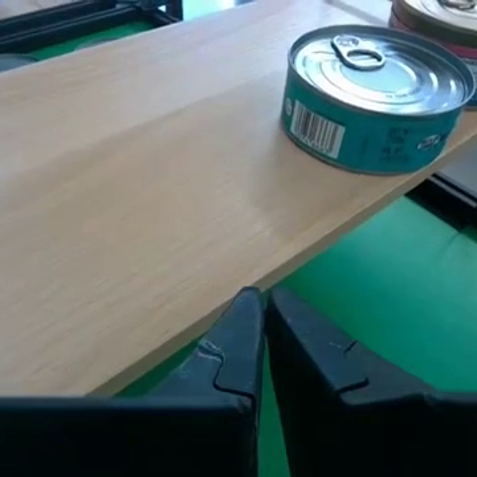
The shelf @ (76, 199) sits 17.9 centimeters from the camera.
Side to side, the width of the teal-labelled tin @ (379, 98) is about 7.6 centimeters.
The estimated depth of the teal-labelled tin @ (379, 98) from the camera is 18.3 centimeters.
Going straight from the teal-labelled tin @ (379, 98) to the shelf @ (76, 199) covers 13.4 centimeters.
